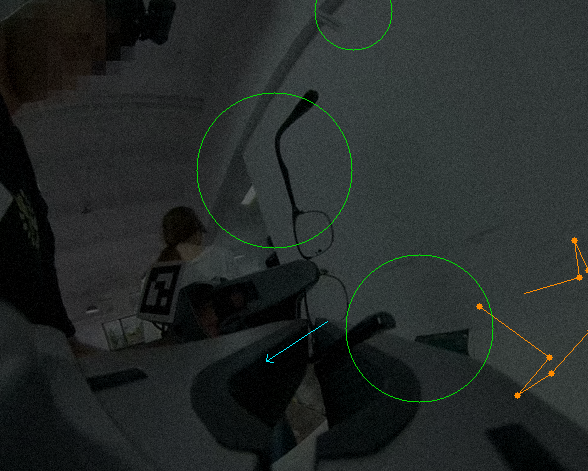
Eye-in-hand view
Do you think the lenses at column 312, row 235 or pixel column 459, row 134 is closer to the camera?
pixel column 459, row 134
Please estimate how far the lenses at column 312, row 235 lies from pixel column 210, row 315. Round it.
29 inches
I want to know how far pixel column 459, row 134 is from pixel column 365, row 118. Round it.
12 inches
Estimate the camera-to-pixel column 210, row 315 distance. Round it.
6 inches
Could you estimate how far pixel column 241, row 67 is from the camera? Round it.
43 inches
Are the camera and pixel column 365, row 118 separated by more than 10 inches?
yes
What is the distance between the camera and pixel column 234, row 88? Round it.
48 inches
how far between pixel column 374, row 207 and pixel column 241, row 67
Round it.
58 inches
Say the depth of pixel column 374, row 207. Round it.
23 inches
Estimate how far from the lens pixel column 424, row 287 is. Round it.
20 inches
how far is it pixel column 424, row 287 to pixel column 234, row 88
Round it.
71 inches
